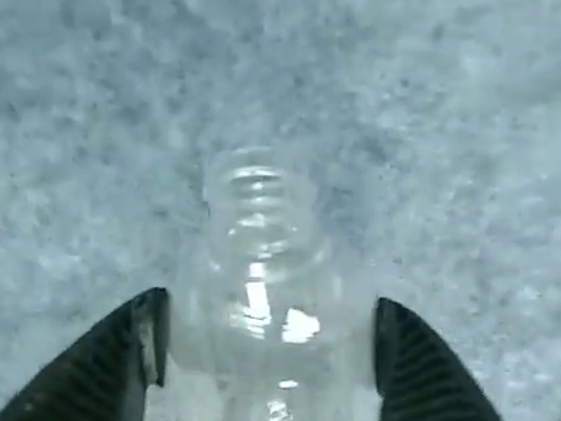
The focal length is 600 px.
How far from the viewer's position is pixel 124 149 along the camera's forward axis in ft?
0.409

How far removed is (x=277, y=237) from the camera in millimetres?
123

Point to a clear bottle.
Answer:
(264, 282)

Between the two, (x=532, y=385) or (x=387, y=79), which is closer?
(x=387, y=79)

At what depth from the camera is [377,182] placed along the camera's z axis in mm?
127

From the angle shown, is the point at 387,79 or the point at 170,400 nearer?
the point at 387,79

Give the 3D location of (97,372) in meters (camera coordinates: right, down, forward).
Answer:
(-0.030, 0.027, 0.097)

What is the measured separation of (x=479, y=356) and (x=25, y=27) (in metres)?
0.125

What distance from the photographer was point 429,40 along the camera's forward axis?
0.112m

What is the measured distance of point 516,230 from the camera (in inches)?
5.13

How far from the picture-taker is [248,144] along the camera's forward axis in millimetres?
123

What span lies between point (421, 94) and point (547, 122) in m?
0.025

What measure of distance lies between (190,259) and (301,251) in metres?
0.027

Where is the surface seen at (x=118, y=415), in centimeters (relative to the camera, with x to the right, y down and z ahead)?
(-2.5, 3.1, 9.1)

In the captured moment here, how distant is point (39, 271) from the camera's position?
140mm

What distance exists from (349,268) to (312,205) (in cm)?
1.7

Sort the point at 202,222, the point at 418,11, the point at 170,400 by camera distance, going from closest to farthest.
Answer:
the point at 418,11, the point at 202,222, the point at 170,400

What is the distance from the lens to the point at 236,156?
0.124 meters
